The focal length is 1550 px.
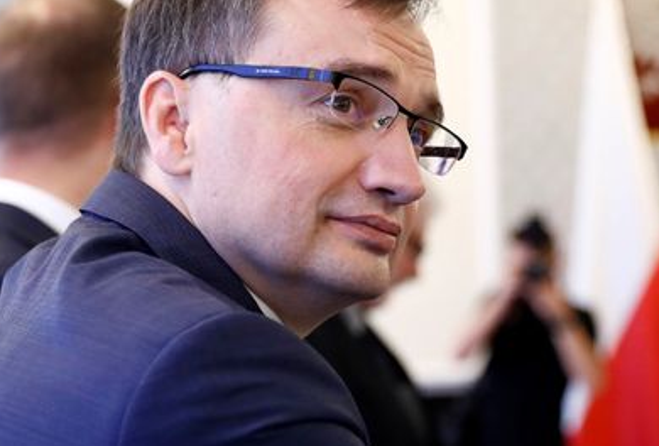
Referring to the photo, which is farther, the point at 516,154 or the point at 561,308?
the point at 516,154

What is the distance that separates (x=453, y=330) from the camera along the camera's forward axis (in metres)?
6.93

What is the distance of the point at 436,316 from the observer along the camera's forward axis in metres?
6.95

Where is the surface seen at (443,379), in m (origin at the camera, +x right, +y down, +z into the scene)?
(0.48, 0.66, 6.48)

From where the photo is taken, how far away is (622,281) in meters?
5.76

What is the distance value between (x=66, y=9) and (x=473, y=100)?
4.99 m

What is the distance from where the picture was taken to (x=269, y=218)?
110cm

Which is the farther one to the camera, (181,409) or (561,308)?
(561,308)

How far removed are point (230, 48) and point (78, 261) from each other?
0.62ft

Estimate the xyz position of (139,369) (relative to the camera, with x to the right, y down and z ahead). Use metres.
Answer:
(-0.11, 0.09, 0.92)

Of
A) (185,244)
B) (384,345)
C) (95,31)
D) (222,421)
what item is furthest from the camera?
(384,345)

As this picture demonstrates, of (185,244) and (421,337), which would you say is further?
(421,337)

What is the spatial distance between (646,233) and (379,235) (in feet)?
15.2

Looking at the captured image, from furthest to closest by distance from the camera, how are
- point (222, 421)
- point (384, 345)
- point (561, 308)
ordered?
point (561, 308) → point (384, 345) → point (222, 421)

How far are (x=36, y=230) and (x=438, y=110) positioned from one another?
95cm

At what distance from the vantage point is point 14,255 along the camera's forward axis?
193 cm

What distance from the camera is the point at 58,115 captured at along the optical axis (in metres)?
2.16

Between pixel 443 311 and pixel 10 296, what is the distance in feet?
19.3

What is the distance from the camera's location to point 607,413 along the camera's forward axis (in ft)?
17.9

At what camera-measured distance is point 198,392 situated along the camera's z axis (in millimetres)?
905

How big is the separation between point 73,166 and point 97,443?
1255 mm

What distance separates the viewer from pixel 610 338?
18.7ft

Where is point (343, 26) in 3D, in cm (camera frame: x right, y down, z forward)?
(1, -14, 112)
